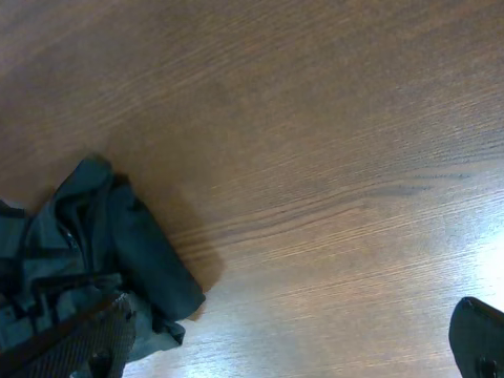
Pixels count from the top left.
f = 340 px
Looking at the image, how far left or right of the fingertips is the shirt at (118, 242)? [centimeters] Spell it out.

left: nineteen centimetres

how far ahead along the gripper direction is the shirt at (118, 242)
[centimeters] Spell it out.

twenty-three centimetres

